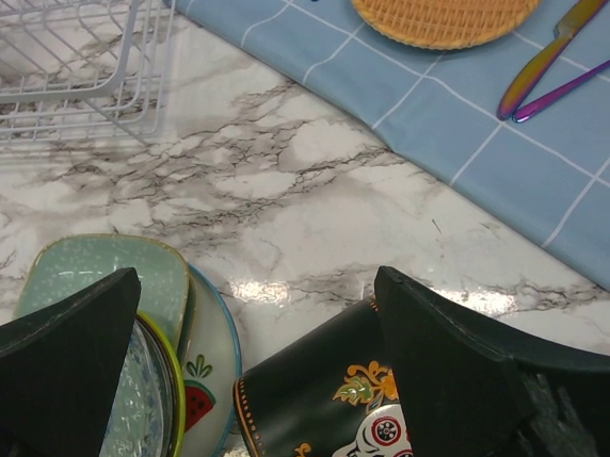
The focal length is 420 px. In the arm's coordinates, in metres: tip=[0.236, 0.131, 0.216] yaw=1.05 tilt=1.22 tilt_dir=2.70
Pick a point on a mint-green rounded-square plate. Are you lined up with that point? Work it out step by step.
Mint-green rounded-square plate: at (75, 261)
Going straight down, the gripper lands at: (314, 331)
Offset right in the image ≈ -0.187 m
Offset up in the image ≈ 0.054 m
Image right, in the arm's axes = (cos(yaw), sin(yaw)) = (cos(1.05), sin(1.05)) = (0.498, 0.867)
Image up, in the arm's axes = (-sin(yaw), cos(yaw)) = (-0.867, 0.498)
Move = offset right × image right + offset up × image up = -0.187 × (0.498, 0.867) + 0.054 × (-0.867, 0.498) = (-0.140, -0.135) m
New position = tip + move = (0.236, 0.131) + (-0.140, -0.135) = (0.096, -0.004) m
Distance to move = √((-0.140)² + (-0.135)²) = 0.194 m
Lined up (within 0.02 m)? 0.194 ≥ 0.02, so no
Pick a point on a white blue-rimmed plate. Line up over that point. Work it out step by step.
White blue-rimmed plate: at (212, 368)
Going straight down, the gripper lands at: (314, 331)
Offset right in the image ≈ -0.079 m
Offset up in the image ≈ -0.028 m
Image right, in the arm's axes = (cos(yaw), sin(yaw)) = (cos(1.05), sin(1.05)) = (0.498, 0.867)
Image up, in the arm's axes = (-sin(yaw), cos(yaw)) = (-0.867, 0.498)
Move = offset right × image right + offset up × image up = -0.079 × (0.498, 0.867) + (-0.028) × (-0.867, 0.498) = (-0.015, -0.082) m
New position = tip + move = (0.236, 0.131) + (-0.015, -0.082) = (0.221, 0.049) m
Distance to move = √((-0.015)² + (-0.082)²) = 0.083 m
Lined up before moving (within 0.02 m)? 0.083 ≥ 0.02, so no
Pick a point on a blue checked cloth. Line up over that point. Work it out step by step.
Blue checked cloth: at (538, 173)
Going straight down, the gripper lands at: (314, 331)
Offset right in the image ≈ 0.186 m
Offset up in the image ≈ 0.118 m
Image right, in the arm's axes = (cos(yaw), sin(yaw)) = (cos(1.05), sin(1.05)) = (0.498, 0.867)
Image up, in the arm's axes = (-sin(yaw), cos(yaw)) = (-0.867, 0.498)
Move = offset right × image right + offset up × image up = 0.186 × (0.498, 0.867) + 0.118 × (-0.867, 0.498) = (-0.010, 0.220) m
New position = tip + move = (0.236, 0.131) + (-0.010, 0.220) = (0.226, 0.351) m
Distance to move = √((-0.010)² + 0.220²) = 0.220 m
Lined up before moving (within 0.02 m)? 0.220 ≥ 0.02, so no
